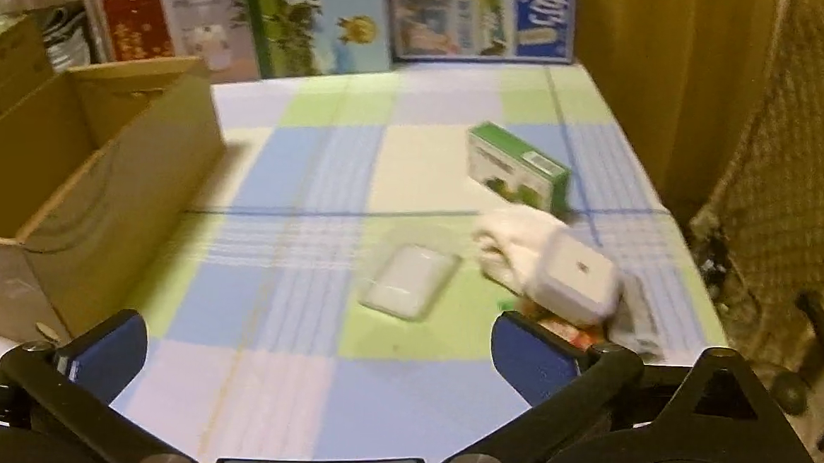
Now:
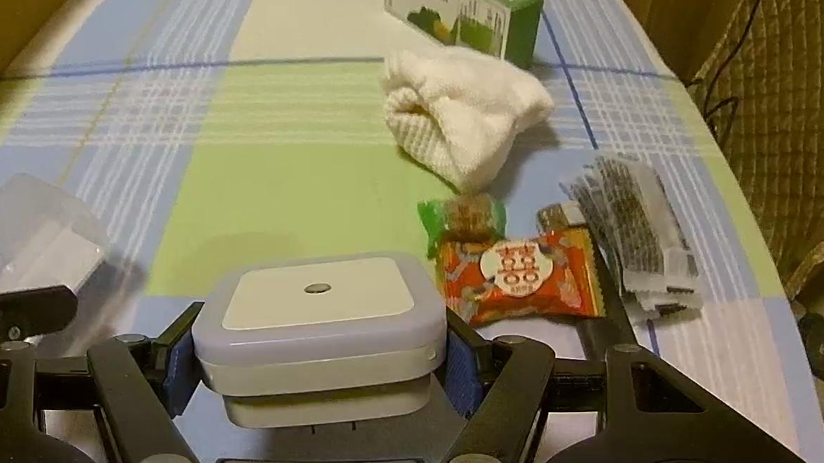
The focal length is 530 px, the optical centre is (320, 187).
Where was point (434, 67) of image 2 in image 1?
[506, 224]
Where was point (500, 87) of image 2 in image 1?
[544, 234]
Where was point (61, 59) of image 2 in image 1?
[236, 201]
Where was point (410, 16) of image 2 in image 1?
[486, 182]
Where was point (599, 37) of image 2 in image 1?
[614, 188]
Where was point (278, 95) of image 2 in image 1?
[404, 238]
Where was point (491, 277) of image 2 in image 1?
hidden
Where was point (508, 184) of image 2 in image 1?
hidden
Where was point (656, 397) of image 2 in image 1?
on the gripper
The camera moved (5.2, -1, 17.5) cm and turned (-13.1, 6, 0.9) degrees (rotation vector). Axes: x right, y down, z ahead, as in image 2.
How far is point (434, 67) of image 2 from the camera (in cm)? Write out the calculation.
Match in image 1: (506, 224)
Lens distortion: too large to triangulate
Estimated depth ≈ 24.0 cm
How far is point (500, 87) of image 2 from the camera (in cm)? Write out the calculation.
Match in image 1: (544, 234)
Lens distortion: too large to triangulate
Estimated depth ≈ 24.4 cm
